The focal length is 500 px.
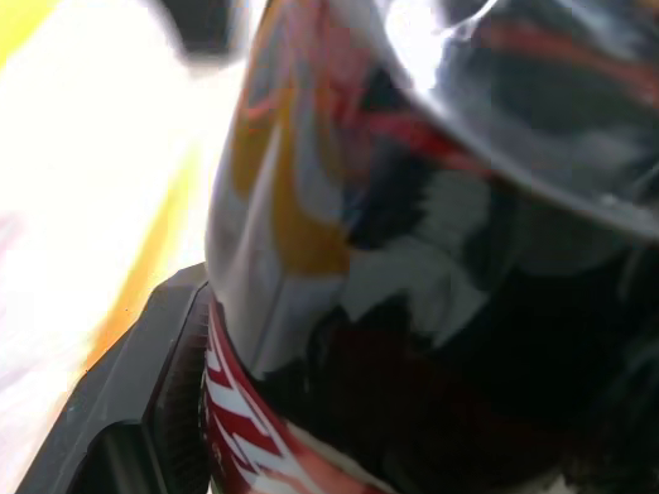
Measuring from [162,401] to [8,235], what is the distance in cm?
18.0

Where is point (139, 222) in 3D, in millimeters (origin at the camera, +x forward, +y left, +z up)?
(213, 82, 10)

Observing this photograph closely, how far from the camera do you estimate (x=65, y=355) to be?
0.584ft

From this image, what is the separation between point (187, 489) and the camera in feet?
0.217

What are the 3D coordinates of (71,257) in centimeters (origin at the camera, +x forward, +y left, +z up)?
(20.0, 10.4, -0.4)

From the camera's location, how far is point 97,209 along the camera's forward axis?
21.4 centimetres

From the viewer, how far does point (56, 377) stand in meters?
0.173

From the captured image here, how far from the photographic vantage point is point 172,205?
221 mm

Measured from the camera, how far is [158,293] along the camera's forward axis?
0.244ft

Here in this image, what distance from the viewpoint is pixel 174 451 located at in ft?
0.206

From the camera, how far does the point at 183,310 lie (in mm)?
71

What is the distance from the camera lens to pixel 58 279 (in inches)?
7.62

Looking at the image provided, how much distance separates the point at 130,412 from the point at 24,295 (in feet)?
0.522

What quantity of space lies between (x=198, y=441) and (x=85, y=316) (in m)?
0.141

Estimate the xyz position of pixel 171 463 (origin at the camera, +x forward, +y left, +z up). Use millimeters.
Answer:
(62, 20, -27)
